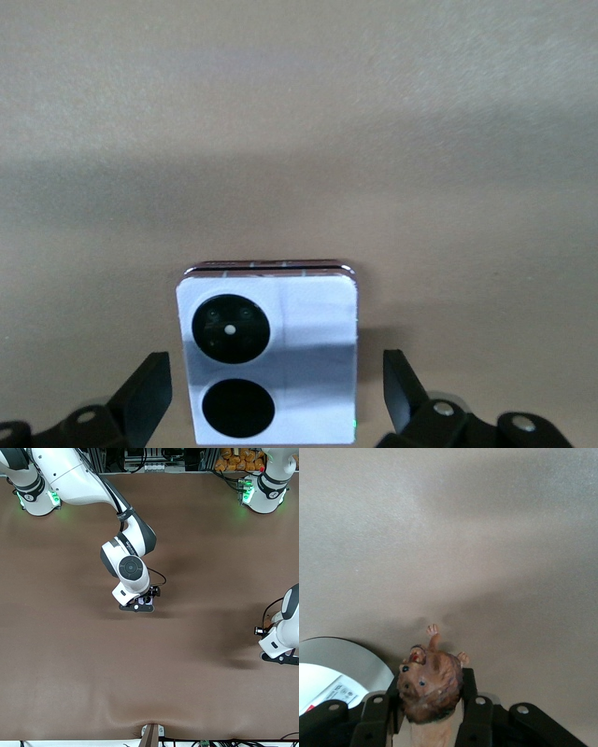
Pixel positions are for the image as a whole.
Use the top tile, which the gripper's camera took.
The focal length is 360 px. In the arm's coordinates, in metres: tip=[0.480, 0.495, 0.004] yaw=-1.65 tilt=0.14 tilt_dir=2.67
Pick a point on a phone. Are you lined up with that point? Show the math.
Phone: pixel (268, 359)
Where the gripper would land: (277, 357)
Error right in the picture ≈ -0.002 m
Error up in the picture ≈ 0.009 m
Picture right, in the arm's axes = (cos(yaw), sin(yaw)) = (cos(-1.65), sin(-1.65)) = (-0.079, -0.997)
Picture up, in the arm's axes = (-sin(yaw), cos(yaw)) = (0.997, -0.079)
Move = error right × picture right + error up × picture up = -0.002 × (-0.079, -0.997) + 0.009 × (0.997, -0.079) = (0.009, 0.001) m
Target = tip + move = (0.480, 0.495) + (0.009, 0.001) = (0.489, 0.496) m
Length of the move = √(0.009² + 0.001²) = 0.009 m
Lined up (within 0.02 m)? 0.009 < 0.02, so yes
